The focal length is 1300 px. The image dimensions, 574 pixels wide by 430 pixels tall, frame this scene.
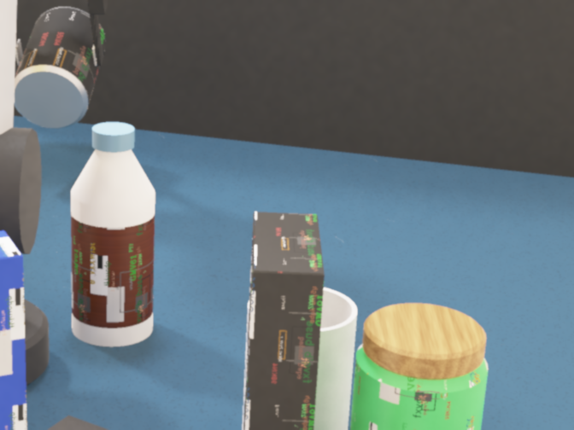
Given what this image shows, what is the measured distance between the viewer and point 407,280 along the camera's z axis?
109.9 cm

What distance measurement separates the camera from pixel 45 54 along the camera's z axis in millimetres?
1220

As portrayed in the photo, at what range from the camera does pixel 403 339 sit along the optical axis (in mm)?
684

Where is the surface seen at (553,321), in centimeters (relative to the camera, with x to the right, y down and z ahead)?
(21.1, 8.4, 104.0)

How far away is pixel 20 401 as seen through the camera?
69.4 centimetres

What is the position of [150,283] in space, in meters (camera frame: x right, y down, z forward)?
(-0.101, 0.051, 0.962)

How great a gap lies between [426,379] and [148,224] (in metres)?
0.325

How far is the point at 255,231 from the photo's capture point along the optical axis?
71.8 cm

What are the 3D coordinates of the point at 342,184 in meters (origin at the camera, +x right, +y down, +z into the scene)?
(0.055, -0.030, 1.311)

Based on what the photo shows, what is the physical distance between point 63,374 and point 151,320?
91 mm

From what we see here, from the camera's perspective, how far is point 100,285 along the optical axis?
93.9 cm

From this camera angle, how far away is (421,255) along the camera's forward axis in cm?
115.1

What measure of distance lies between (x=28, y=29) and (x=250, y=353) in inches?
32.92

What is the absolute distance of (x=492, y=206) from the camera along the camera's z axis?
127.4 centimetres

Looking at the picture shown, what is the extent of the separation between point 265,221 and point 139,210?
0.706 ft

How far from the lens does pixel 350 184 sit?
131.2cm
